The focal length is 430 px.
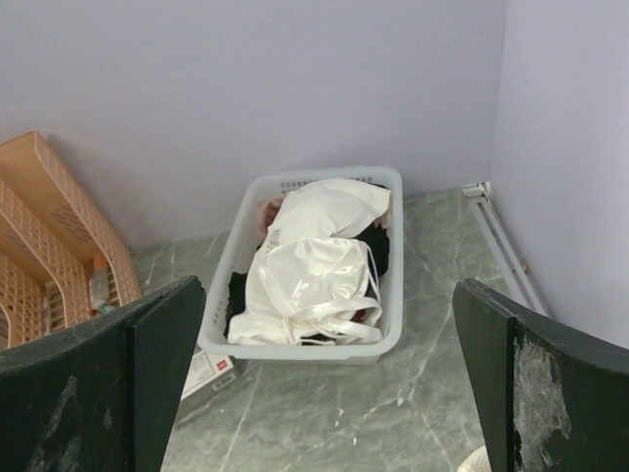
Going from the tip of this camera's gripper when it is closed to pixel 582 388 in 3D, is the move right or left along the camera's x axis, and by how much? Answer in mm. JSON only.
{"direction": "right", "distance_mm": 39}

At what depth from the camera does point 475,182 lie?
2.618 ft

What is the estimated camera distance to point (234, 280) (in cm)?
63.2

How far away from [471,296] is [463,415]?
46.3 cm

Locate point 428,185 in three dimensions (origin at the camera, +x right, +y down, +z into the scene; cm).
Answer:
(21.7, -9.6, 79.9)

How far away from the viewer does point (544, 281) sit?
61.8 cm

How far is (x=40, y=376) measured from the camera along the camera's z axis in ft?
0.241

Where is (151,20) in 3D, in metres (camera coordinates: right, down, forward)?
(-0.218, -0.290, 0.585)

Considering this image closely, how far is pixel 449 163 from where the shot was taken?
766mm

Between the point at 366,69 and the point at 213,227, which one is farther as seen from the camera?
the point at 213,227

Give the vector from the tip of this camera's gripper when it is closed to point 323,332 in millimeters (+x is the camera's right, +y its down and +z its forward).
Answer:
(8, 106, 397)

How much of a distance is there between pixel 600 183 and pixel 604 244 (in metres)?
0.069

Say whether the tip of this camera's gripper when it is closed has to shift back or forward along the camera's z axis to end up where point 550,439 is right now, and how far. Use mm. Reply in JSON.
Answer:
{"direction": "back", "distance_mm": 73}

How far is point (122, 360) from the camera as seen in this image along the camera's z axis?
0.323ft

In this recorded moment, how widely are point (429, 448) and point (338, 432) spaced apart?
0.114 m

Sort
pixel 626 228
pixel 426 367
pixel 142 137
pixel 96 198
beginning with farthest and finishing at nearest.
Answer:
pixel 96 198 > pixel 142 137 > pixel 426 367 > pixel 626 228

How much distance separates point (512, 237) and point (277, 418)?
48.6cm

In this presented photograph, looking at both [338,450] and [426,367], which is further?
[426,367]

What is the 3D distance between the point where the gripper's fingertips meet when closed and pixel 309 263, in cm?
42.8

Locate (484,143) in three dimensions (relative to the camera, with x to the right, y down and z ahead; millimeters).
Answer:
(302, -165, 736)

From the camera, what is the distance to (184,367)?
0.135 m

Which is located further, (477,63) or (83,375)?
(477,63)

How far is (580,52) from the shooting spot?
1.397 ft

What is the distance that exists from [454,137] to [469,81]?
0.333ft

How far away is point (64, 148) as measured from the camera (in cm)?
71.4

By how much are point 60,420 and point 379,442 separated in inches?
19.94

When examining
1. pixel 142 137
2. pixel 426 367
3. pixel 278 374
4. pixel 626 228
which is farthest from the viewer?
pixel 142 137
